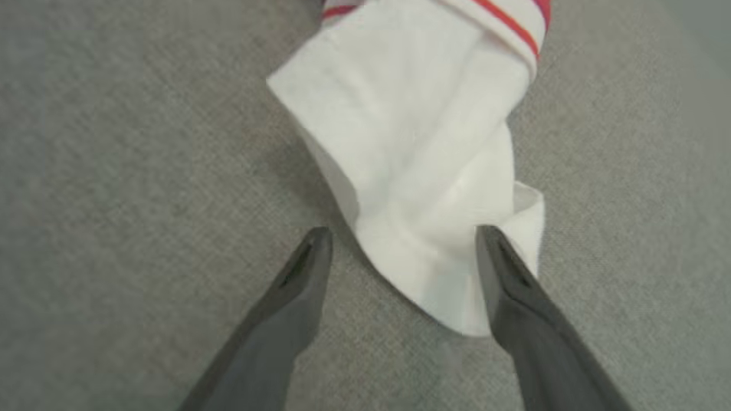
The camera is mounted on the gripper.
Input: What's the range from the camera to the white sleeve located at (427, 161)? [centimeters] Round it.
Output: About 11 cm.
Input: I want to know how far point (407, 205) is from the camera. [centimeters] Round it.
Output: About 11 cm.
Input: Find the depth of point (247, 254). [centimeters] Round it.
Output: About 11 cm.
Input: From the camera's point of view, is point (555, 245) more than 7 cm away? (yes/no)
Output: Yes.
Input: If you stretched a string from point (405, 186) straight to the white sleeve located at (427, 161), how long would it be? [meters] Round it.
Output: About 0.01 m.
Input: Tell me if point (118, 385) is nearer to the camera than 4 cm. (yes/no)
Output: No.
